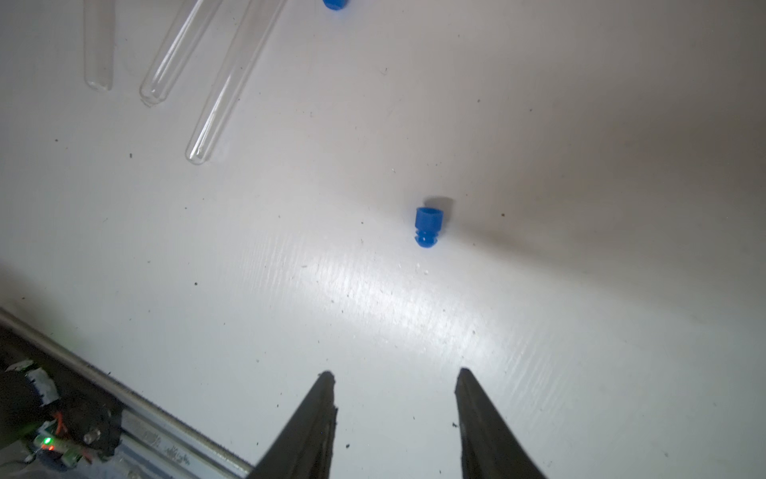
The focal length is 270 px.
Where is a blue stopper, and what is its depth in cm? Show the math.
Pixel: (429, 216)
Opposite edges: (424, 247), (431, 208)
Size in the image = √((431 - 424)² + (247 - 208)²) = 40 px
Actual size ≈ 2.2 cm
Distance = focal length · actual size / size in the image = 270 · 2.2 / 40 = 14.8 cm
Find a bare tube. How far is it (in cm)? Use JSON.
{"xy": [227, 92], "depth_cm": 18.7}
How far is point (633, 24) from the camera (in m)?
0.133
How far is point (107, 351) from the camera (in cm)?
26.0
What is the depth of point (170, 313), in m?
0.232
